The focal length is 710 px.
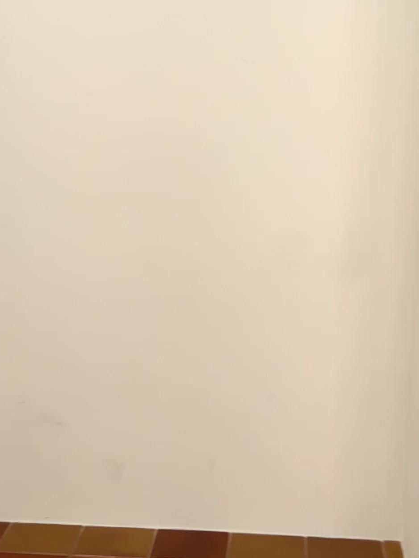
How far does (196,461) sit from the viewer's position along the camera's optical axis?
7.76 feet

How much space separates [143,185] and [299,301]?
1.95 ft

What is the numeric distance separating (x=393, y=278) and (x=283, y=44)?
30.0 inches

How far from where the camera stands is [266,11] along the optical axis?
1.93 metres

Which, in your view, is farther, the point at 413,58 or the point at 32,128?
the point at 32,128

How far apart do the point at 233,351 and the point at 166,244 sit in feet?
1.30

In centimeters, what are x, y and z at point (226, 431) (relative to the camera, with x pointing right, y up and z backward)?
(6, -49, -232)

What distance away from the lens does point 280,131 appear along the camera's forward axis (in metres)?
2.02

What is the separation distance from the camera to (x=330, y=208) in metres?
2.08

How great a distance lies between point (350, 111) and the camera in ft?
6.53

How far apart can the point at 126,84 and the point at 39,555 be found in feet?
4.83

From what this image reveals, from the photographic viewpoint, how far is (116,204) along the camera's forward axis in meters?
2.14

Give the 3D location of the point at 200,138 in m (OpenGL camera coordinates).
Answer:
(-0.03, 0.41, -2.05)

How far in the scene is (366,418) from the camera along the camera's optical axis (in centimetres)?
226

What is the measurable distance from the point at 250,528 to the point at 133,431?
0.51 meters

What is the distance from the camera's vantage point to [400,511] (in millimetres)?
2301

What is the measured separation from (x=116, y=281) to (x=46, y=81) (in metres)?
0.63

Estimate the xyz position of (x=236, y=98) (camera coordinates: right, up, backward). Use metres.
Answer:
(0.08, 0.52, -2.01)

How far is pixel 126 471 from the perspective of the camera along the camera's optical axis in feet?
7.89
